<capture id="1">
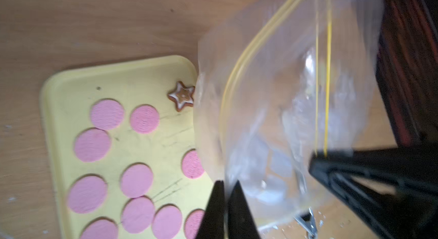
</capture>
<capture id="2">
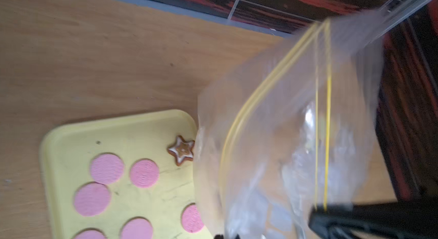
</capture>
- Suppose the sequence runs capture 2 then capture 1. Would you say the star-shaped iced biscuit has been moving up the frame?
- yes
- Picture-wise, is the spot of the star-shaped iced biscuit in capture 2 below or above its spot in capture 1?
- below
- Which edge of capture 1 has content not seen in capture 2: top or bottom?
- bottom
